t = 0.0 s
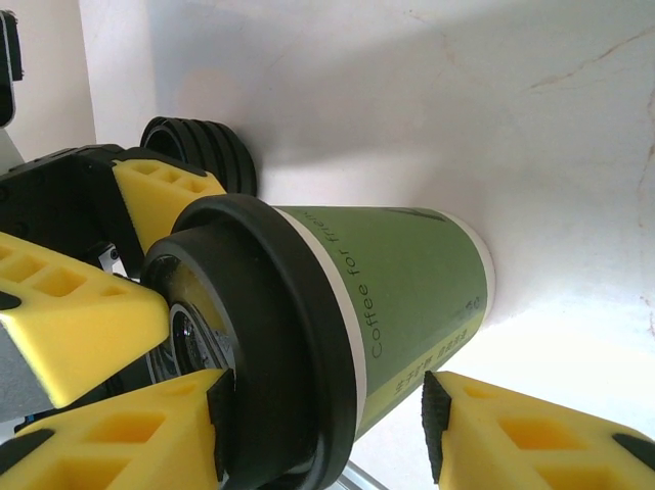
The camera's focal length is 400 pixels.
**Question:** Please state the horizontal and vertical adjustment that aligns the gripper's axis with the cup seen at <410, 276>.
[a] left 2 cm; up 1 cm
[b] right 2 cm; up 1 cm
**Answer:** b

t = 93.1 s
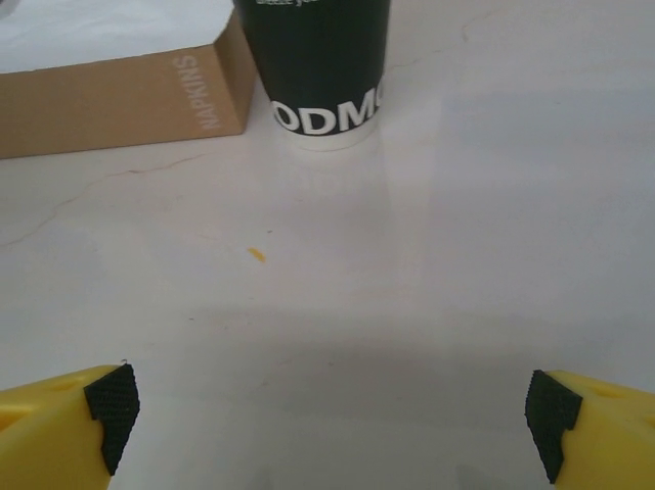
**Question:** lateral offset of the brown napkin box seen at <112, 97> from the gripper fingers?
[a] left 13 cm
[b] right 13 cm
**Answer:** a

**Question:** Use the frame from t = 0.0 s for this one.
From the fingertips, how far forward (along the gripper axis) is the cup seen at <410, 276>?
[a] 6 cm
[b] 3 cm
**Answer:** b

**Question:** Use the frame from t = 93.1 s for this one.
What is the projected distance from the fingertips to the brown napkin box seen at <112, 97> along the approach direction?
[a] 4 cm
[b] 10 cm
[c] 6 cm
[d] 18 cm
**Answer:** d

